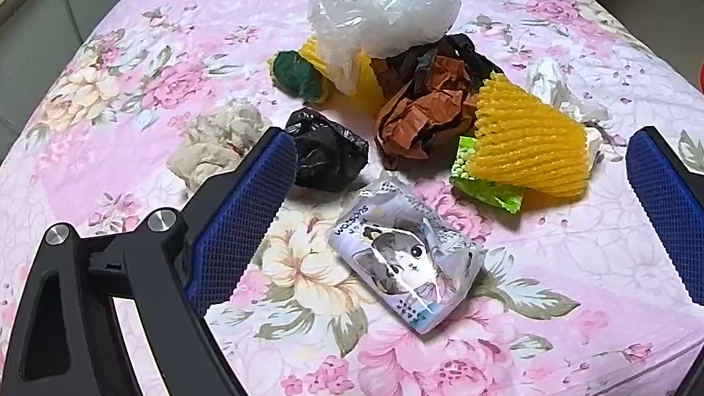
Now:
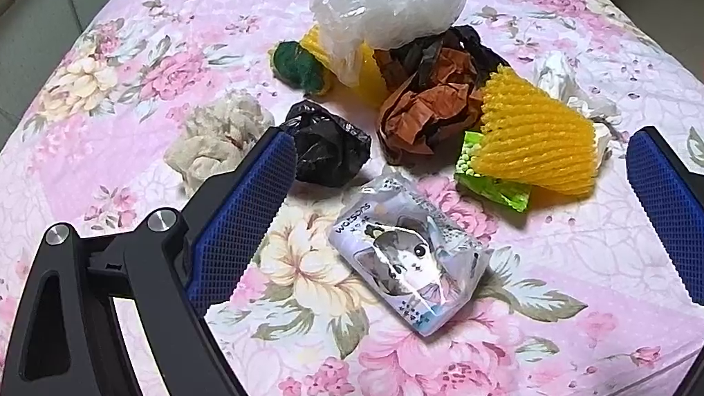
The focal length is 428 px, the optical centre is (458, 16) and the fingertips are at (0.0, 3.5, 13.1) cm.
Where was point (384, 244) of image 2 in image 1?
[381, 245]
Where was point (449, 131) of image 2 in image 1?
[444, 137]
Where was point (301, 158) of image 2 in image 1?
[300, 161]
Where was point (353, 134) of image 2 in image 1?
[351, 140]
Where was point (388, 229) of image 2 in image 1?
[385, 231]
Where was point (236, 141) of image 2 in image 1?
[237, 148]
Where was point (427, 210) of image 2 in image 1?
[423, 211]
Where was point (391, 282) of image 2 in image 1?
[389, 281]
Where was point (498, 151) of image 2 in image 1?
[491, 155]
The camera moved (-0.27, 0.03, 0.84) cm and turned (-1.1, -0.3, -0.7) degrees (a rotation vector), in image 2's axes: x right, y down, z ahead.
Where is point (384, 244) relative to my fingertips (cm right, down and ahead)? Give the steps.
In image 1: (381, 245)
Lens distortion: too large to triangulate
Estimated depth ≈ 18.1 cm
Right of the camera ≈ -3.5 cm
Down from the camera ≈ 10.9 cm
From the fingertips = (right, down, depth) - fingertips = (-3.5, 10.9, 18.1) - (0.0, 3.5, 13.1) = (-3.5, 7.4, 5.0) cm
Would closing now pinch that exact spot? no
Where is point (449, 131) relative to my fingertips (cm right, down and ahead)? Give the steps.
In image 1: (444, 137)
Lens distortion: small
With the camera's turn undone = (444, 137) rotated by (1.1, 0.3, 0.7) degrees = (445, 128)
Shift in x = 445 - 449 = -4 px, too small to triangulate
Estimated depth ≈ 24.9 cm
Right of the camera ≈ -0.5 cm
Down from the camera ≈ 6.9 cm
From the fingertips = (right, down, depth) - fingertips = (-0.5, 6.9, 24.9) - (0.0, 3.5, 13.1) = (-0.5, 3.4, 11.8) cm
Would closing now pinch that exact spot? no
